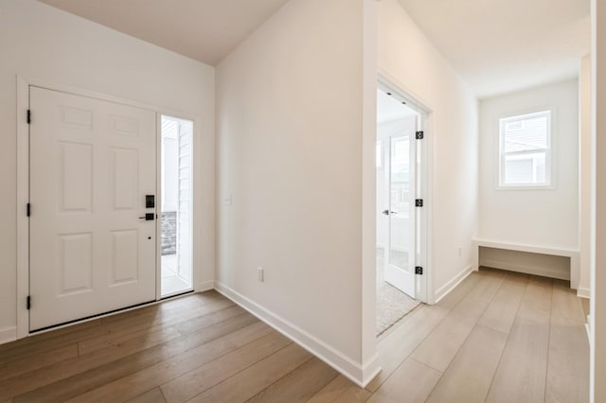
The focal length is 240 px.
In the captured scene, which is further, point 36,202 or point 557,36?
point 557,36

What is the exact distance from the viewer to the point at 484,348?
188 centimetres

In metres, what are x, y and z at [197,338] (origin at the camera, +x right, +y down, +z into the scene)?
(-0.87, 1.12, 2.00)

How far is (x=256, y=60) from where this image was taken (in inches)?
95.8

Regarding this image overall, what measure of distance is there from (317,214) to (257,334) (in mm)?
1168

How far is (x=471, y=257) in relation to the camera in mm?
3877

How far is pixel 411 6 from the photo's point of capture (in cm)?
214

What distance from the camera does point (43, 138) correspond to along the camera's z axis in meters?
2.08

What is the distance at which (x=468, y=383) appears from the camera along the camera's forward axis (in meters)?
1.52

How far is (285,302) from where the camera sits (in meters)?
2.09

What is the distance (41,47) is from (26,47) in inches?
3.4

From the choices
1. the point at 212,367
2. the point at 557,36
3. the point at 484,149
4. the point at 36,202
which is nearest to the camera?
the point at 212,367

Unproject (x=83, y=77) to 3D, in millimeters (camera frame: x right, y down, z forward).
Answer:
(-2028, -1152, 2256)

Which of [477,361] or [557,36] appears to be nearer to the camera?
[477,361]

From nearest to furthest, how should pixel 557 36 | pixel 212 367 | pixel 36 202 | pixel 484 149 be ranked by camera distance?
pixel 212 367
pixel 36 202
pixel 557 36
pixel 484 149

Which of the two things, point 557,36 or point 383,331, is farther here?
point 557,36

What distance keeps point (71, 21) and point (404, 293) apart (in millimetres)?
4348

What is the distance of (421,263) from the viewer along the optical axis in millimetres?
2719

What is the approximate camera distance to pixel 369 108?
157cm

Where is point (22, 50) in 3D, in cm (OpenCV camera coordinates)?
(-229, -123, 199)

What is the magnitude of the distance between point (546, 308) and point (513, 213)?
5.87ft

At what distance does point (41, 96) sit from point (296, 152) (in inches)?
87.7

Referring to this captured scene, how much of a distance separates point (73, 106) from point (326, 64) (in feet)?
7.54
